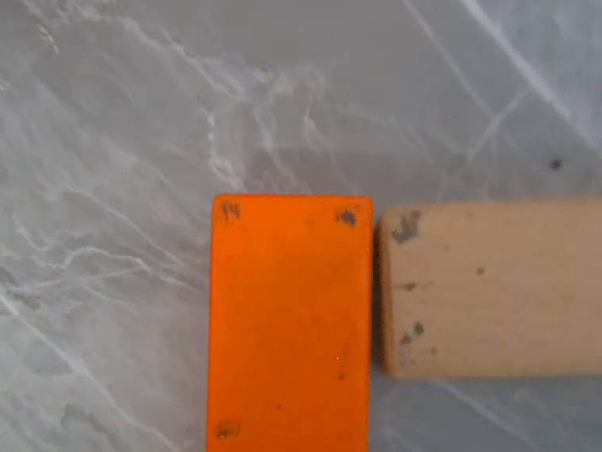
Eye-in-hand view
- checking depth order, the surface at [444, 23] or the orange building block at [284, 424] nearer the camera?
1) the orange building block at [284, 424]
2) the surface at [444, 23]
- 1) the orange building block at [284, 424]
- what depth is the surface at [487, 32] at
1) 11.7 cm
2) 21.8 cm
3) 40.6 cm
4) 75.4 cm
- 1) 11.7 cm
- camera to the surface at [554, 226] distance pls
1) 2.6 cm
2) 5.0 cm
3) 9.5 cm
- 3) 9.5 cm
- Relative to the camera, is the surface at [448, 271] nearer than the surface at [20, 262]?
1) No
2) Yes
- 2) Yes
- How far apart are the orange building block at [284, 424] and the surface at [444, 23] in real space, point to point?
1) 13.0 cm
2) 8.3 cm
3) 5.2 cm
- 2) 8.3 cm
